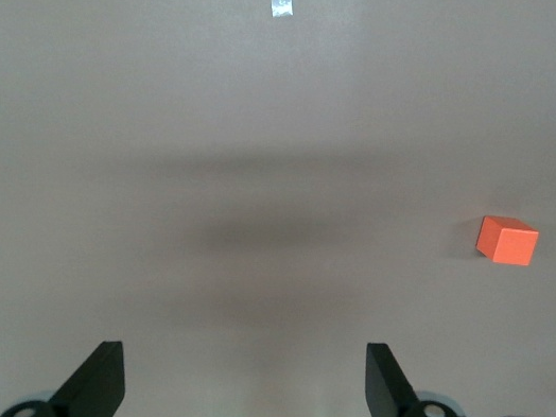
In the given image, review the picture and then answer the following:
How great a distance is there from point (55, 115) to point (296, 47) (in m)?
0.320

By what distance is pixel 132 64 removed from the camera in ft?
1.648

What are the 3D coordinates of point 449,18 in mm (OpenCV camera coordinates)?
(208, -230, 491)

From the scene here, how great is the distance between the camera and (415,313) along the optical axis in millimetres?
620

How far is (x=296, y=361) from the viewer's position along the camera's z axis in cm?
64.4

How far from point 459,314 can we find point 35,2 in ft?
2.328

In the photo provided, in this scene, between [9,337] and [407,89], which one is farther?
[9,337]

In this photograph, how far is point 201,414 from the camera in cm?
67.5

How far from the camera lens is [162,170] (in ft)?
1.791

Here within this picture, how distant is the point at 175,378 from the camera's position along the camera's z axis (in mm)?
651

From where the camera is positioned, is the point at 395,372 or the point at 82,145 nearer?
the point at 395,372

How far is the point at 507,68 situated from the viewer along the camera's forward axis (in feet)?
1.674

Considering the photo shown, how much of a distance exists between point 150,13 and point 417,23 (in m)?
0.324

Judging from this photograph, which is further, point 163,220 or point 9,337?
point 9,337

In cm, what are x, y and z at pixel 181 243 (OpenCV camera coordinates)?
(-13.5, 4.9, 57.9)

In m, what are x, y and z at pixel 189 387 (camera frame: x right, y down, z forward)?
(-0.141, 0.285, 0.658)

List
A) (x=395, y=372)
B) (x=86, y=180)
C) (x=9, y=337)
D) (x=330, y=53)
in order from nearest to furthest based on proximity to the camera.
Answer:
1. (x=395, y=372)
2. (x=330, y=53)
3. (x=86, y=180)
4. (x=9, y=337)

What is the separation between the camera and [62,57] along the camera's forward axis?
49.9 cm

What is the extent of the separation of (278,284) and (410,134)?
27.8cm

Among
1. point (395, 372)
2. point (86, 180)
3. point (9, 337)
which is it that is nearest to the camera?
point (395, 372)

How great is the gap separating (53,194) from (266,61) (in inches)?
13.36

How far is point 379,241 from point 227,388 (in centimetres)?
33.7

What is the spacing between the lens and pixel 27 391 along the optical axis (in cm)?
65.6
